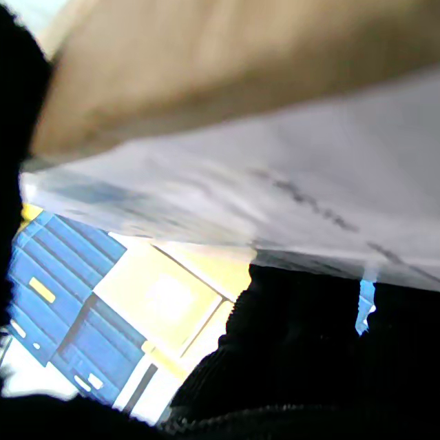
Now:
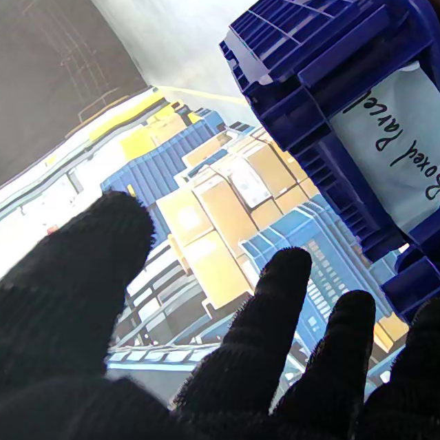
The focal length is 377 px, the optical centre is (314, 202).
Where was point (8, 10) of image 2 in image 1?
out of view
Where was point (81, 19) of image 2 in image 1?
out of view
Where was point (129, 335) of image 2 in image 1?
out of view
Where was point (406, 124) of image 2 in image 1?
out of view
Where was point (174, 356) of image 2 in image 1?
out of view
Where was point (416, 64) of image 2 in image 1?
out of view
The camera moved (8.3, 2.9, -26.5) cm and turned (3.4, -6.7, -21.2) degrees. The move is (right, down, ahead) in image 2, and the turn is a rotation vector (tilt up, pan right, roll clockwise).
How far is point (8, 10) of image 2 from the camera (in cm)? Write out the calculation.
Same point in image 1: out of view, so can't triangulate
Depth: about 79.0 cm
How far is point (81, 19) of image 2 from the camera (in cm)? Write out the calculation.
Same point in image 1: out of view, so can't triangulate
Depth: about 74.9 cm
